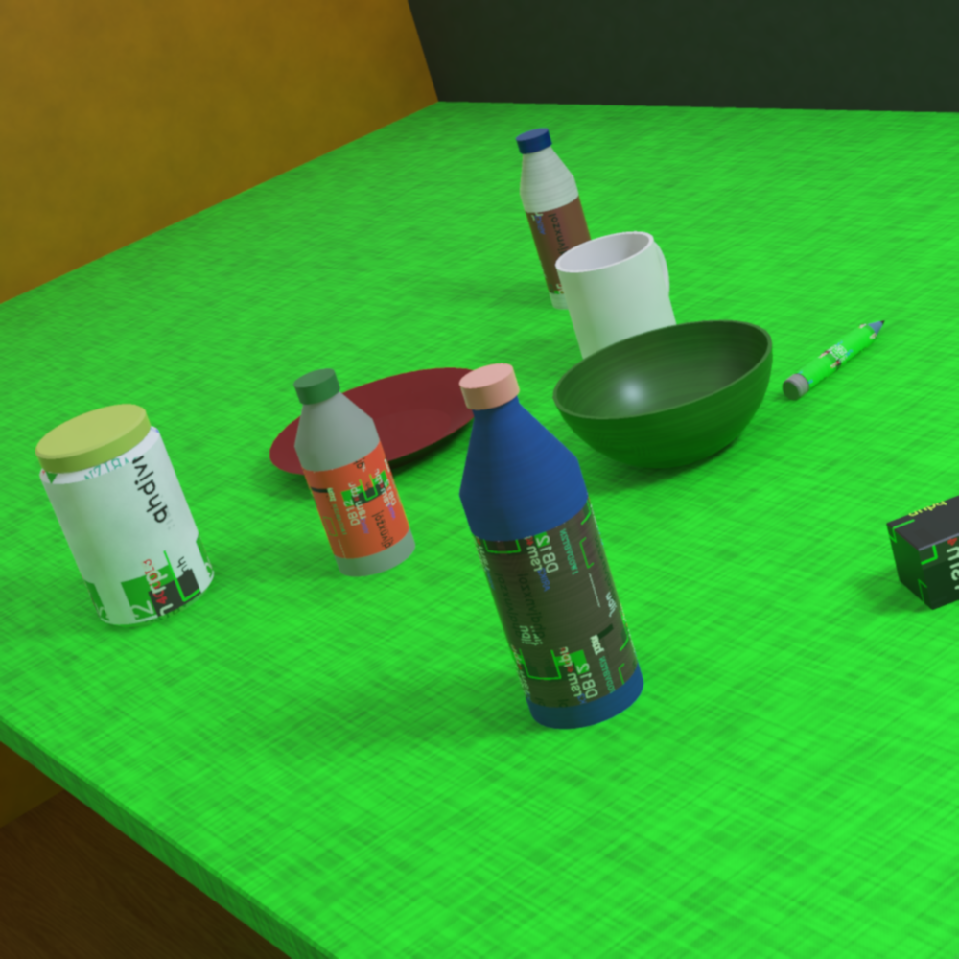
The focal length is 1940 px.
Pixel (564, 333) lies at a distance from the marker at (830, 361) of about 1.1 feet.
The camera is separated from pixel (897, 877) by 2.9 feet.
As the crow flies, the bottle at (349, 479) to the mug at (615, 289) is 1.0 feet.
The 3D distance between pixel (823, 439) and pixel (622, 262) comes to 0.8 feet.
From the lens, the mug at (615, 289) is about 5.0 feet away.
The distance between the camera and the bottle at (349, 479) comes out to 4.4 feet.
